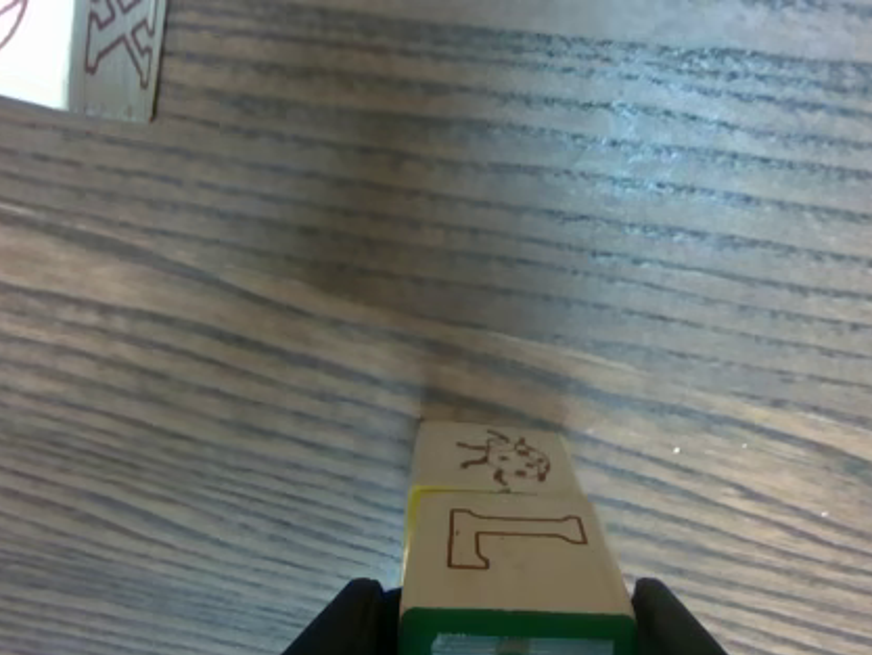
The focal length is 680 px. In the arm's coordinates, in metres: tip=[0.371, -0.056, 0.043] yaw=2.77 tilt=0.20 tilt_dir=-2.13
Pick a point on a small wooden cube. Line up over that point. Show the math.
Small wooden cube: at (509, 555)
Where the gripper would land: (483, 618)
Offset right in the picture ≈ 0.004 m
Offset up in the picture ≈ 0.009 m
Picture right, in the arm's axes = (cos(yaw), sin(yaw)) = (cos(2.77), sin(2.77)) = (-0.932, 0.363)
Picture up, in the arm's axes = (-sin(yaw), cos(yaw)) = (-0.363, -0.932)
Move = offset right × picture right + offset up × picture up = 0.004 × (-0.932, 0.363) + 0.009 × (-0.363, -0.932) = (-0.007, -0.007) m
New position = tip + move = (0.371, -0.056) + (-0.007, -0.007) = (0.364, -0.063) m
Length of the move = √((-0.007)² + (-0.007)²) = 0.010 m
Already lined up (within 0.02 m)? 0.010 < 0.02, so yes
